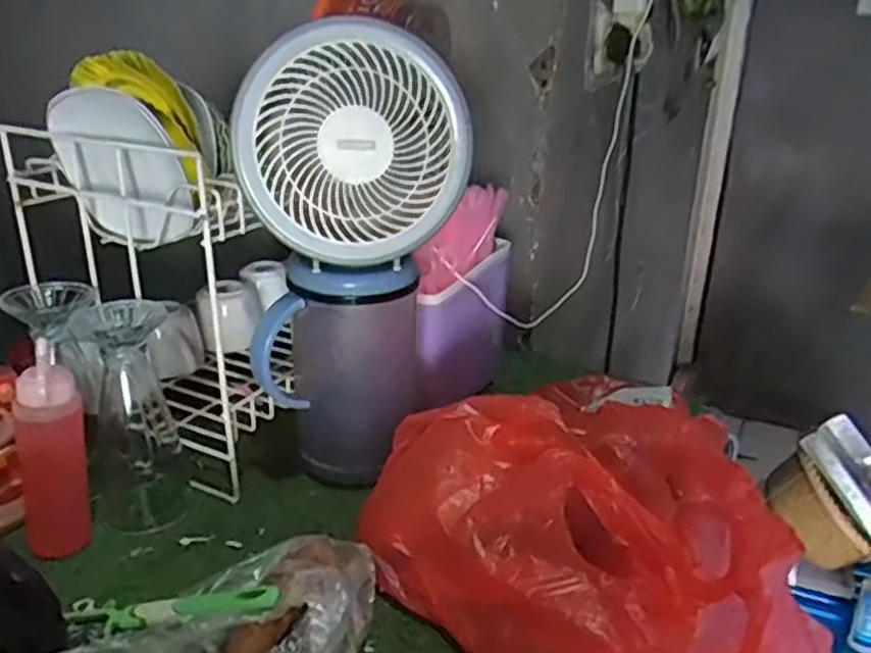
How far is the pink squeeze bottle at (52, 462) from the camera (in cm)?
61.1
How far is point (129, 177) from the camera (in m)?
0.631
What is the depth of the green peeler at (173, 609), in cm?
52.9
